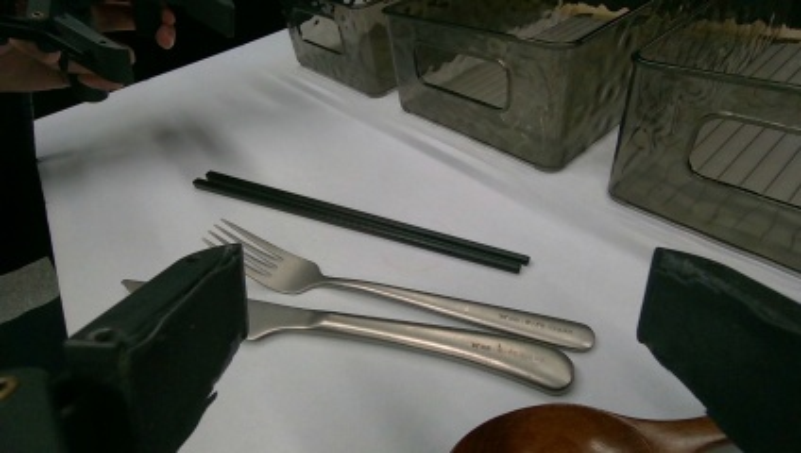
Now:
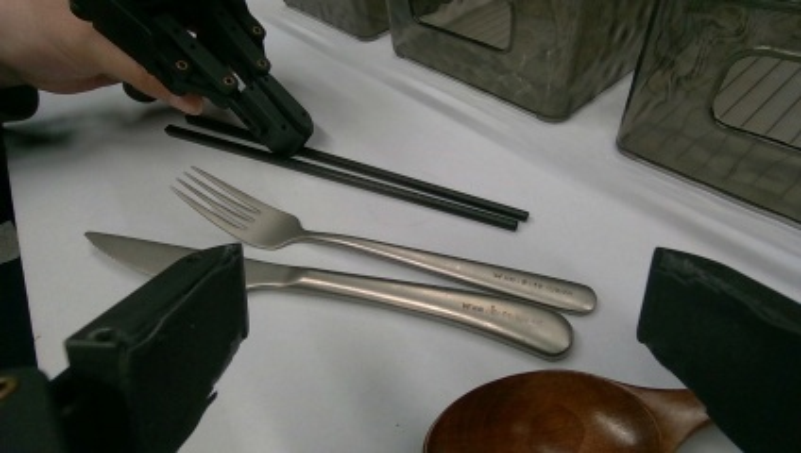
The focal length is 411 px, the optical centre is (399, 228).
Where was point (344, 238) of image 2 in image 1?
[361, 283]
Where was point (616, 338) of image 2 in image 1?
[614, 374]
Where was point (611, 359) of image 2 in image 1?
[610, 393]
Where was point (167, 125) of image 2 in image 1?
[194, 178]
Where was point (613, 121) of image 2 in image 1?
[604, 170]
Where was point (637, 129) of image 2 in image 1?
[626, 177]
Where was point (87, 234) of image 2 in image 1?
[124, 282]
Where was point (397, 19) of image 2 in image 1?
[404, 79]
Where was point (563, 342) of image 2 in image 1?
[565, 378]
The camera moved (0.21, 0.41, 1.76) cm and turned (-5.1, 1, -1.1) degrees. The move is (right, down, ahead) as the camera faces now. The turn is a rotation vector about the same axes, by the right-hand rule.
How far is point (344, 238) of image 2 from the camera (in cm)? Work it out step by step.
Match in image 1: (361, 283)
Lens distortion: small
Corrected for the turn = (361, 283) rotated by (5.1, -1, 1.1) degrees = (353, 245)
Shift in x = 353 − 344 = 9 px, too small to triangulate
Depth ≈ 18.7 cm
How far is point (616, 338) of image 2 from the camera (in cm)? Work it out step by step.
Match in image 1: (614, 374)
Lens distortion: small
Corrected for the turn = (614, 374) rotated by (5.1, -1, 1.1) degrees = (597, 337)
Shift in x = 597 − 616 = -19 px
Pixels from centre = 597 − 399 = 198 px
Depth = (focal length × move right − pixels from centre × move ahead) / shift = (411 × 0.21 − 198 × 1.76) / (-19) = (86.31 − 348.48) / (-19) = -262.17 / (-19) = 13.8 cm
